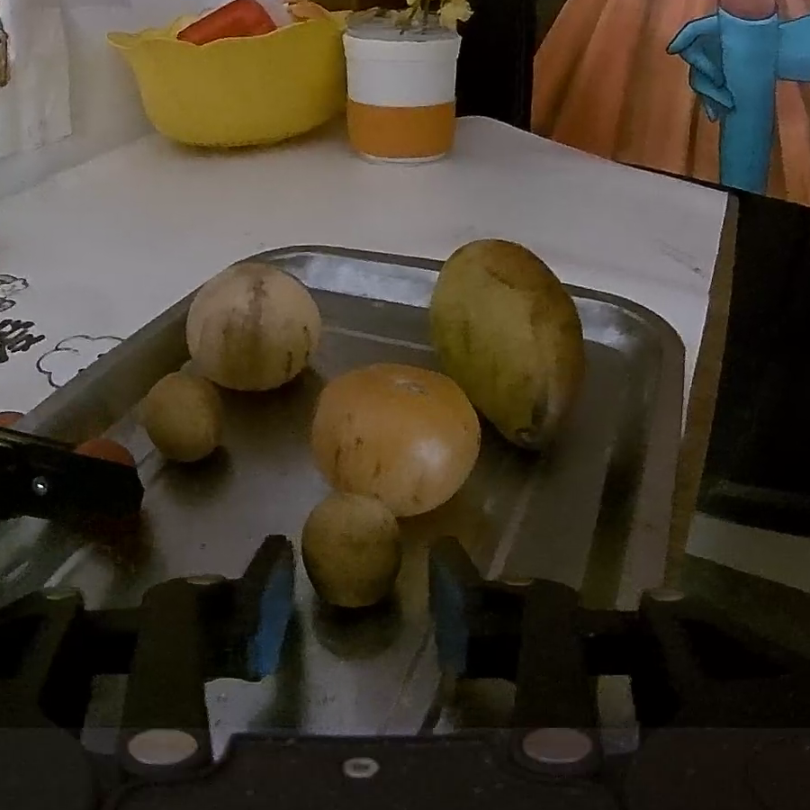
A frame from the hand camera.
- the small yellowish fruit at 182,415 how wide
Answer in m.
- Around 0.027 m.
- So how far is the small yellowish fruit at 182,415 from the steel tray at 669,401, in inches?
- Around 6.4 in.
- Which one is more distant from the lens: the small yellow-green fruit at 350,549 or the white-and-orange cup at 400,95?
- The white-and-orange cup.
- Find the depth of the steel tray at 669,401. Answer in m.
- Around 0.212 m.
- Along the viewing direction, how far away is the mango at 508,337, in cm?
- Around 20.4 cm.
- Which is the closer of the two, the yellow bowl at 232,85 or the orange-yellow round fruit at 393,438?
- The orange-yellow round fruit.
